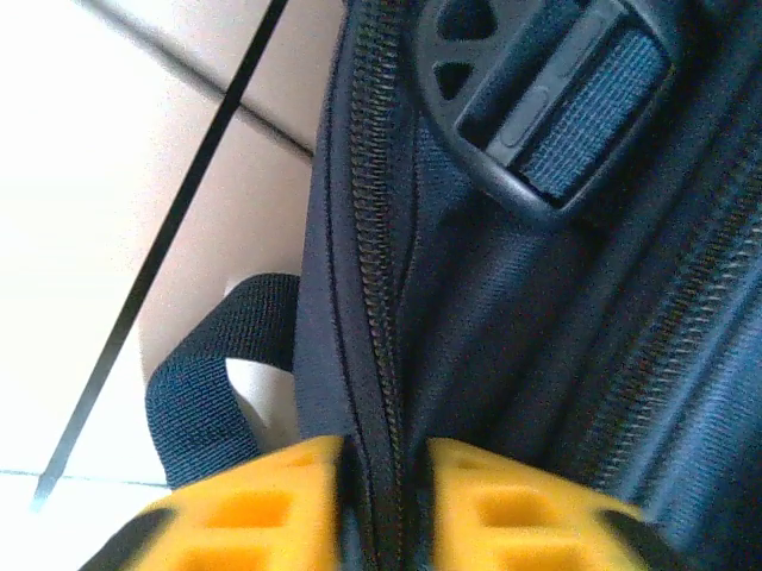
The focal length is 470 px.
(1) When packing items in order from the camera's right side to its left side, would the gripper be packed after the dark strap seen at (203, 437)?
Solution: no
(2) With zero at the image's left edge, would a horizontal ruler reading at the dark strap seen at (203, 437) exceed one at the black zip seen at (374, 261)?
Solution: no
